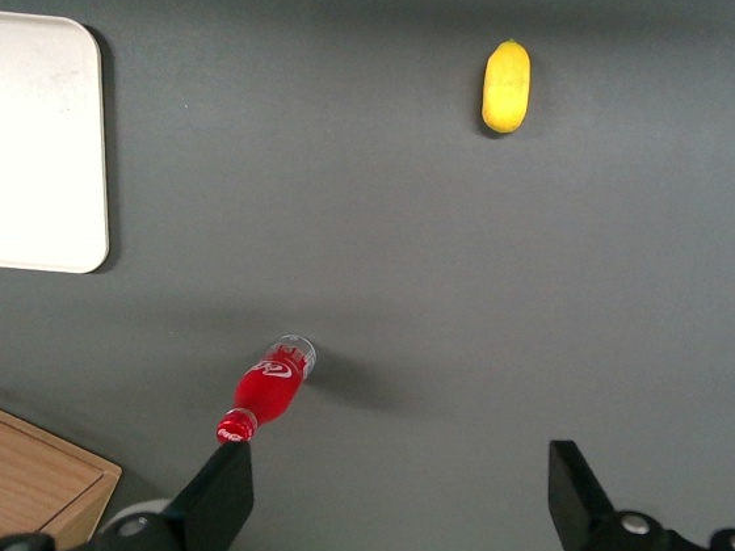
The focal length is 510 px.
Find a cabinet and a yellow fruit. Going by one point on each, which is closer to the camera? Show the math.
Cabinet: at (41, 487), depth ≈ 54.8 cm
Yellow fruit: at (507, 87), depth ≈ 49.2 cm
Comparison: 49.2 < 54.8
Answer: yellow fruit
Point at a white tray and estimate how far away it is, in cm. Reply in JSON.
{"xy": [41, 144], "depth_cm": 54.9}
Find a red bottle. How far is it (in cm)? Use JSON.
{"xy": [267, 390], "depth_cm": 47.0}
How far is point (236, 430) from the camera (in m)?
0.42
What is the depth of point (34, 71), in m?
0.53
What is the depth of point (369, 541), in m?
0.65
